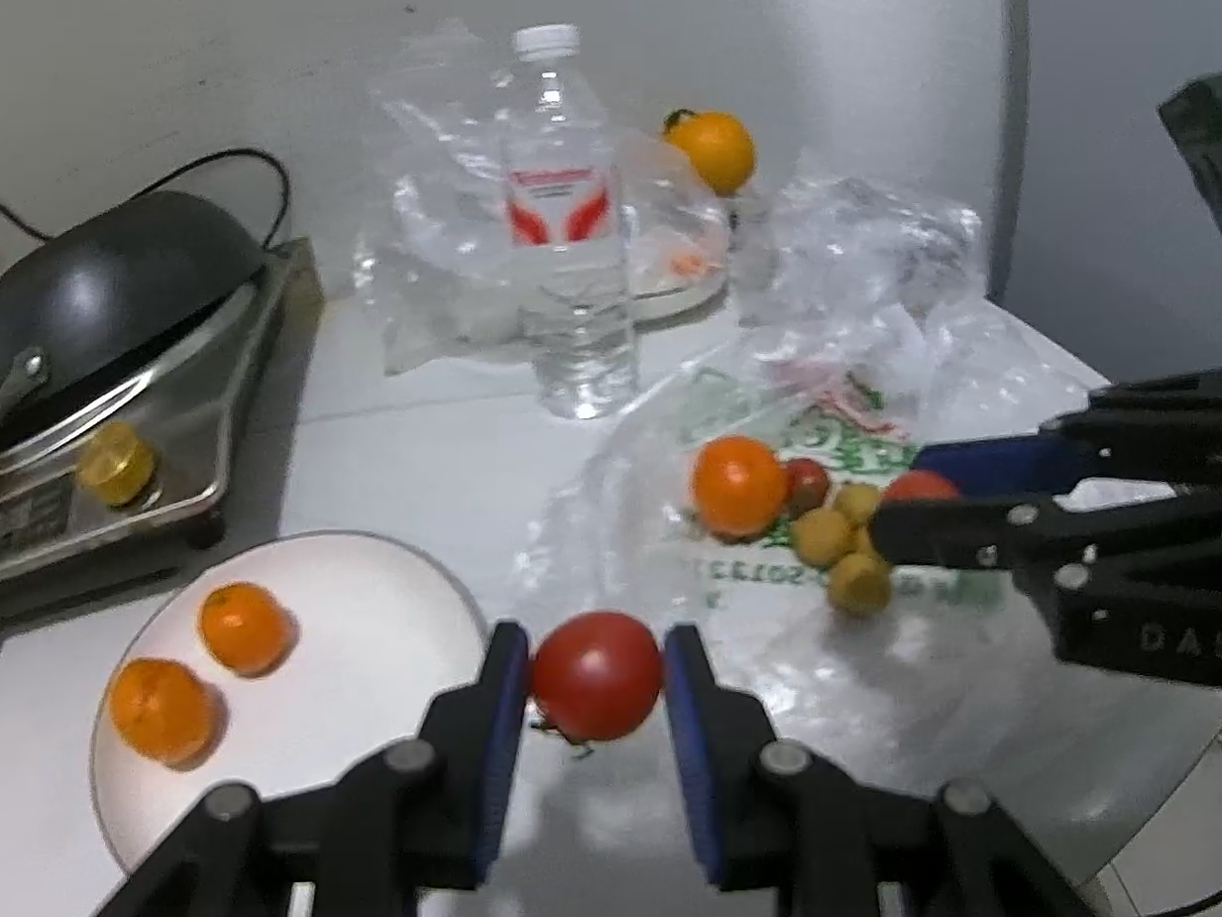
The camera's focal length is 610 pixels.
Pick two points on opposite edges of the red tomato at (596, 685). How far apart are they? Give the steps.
True span ≈ 2.7 cm
Edge pixels: (596, 612), (596, 741)
Span in pixels = 741 − 612 = 129 px
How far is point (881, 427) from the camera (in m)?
0.31
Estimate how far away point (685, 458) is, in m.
0.29
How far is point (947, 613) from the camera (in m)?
0.23
